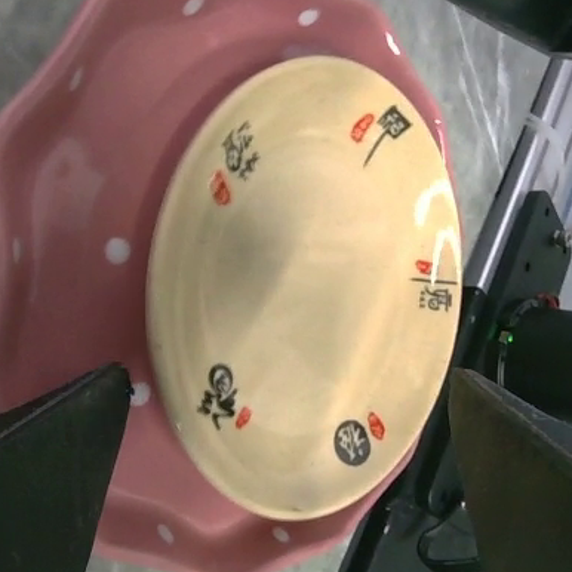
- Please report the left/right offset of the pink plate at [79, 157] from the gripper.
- 0.053 m left, roughly.
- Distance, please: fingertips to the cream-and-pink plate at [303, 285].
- Estimated at 0.059 m.
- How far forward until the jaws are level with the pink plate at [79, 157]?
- I'd say 0.040 m.
